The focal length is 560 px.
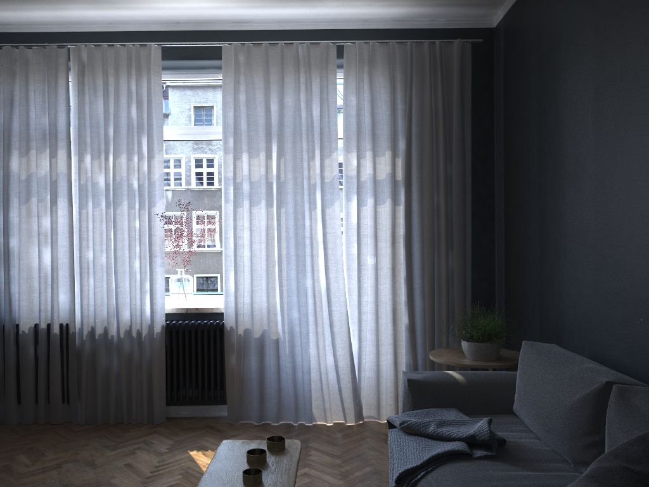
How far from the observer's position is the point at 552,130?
10.6 feet

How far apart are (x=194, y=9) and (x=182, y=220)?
152 centimetres

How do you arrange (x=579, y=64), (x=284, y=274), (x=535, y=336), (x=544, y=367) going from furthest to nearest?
(x=284, y=274)
(x=535, y=336)
(x=579, y=64)
(x=544, y=367)

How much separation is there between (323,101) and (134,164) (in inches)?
57.2

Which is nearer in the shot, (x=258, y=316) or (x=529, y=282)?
(x=529, y=282)

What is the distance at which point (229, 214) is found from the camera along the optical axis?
13.5 feet

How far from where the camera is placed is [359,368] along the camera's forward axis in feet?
13.5

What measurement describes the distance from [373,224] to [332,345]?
0.93 metres

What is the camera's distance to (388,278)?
4.14m

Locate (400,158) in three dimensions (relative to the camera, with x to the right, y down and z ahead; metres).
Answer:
(0.56, -0.68, 4.09)

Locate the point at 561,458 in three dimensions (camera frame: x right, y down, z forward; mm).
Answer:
(971, 846, 2306)

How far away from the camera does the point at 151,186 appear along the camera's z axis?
4084 millimetres

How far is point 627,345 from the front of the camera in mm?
2468

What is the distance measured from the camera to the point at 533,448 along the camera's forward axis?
2399 mm

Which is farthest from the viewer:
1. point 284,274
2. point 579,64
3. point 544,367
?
point 284,274

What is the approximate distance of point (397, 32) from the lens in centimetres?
429

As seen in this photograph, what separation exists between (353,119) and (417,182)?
2.17ft

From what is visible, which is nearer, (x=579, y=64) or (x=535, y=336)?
(x=579, y=64)

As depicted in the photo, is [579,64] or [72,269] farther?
[72,269]

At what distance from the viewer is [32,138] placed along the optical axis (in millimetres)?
4151

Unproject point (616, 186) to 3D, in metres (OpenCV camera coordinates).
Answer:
(1.32, -0.30, 2.55)

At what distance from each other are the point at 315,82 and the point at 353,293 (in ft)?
5.19

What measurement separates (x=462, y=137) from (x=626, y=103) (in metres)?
1.68
